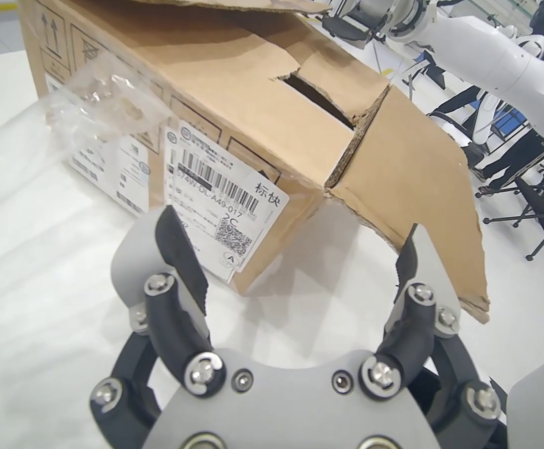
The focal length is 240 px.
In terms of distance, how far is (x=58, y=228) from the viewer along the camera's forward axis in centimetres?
21.4

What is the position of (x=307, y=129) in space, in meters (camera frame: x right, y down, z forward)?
(0.021, -0.057, 0.140)

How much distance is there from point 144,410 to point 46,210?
0.756 feet

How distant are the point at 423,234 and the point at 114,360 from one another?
22.4cm

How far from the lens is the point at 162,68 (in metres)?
0.123

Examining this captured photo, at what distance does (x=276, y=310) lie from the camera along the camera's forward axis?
0.847ft

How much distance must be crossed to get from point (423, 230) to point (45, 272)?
0.879 feet

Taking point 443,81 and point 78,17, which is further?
point 443,81

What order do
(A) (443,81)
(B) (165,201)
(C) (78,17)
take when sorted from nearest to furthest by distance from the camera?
(C) (78,17) < (B) (165,201) < (A) (443,81)

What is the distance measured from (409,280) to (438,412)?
0.040 metres

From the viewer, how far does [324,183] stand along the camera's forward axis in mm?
121

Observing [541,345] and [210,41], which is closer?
[210,41]

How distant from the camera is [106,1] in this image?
0.440 ft

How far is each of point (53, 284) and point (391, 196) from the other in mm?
258

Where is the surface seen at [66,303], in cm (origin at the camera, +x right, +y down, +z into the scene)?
(-15.8, 6.1, 19.0)

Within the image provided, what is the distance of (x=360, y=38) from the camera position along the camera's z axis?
262 mm

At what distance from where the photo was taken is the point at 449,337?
2.94 inches

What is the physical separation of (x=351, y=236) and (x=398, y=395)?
31.7 centimetres

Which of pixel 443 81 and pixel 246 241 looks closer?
pixel 246 241

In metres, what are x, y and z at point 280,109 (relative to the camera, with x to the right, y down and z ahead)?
(0.005, -0.070, 0.141)

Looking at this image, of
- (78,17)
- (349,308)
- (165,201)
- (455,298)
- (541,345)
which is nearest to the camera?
(455,298)

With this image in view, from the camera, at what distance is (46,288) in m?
0.189

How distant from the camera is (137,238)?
9.1cm
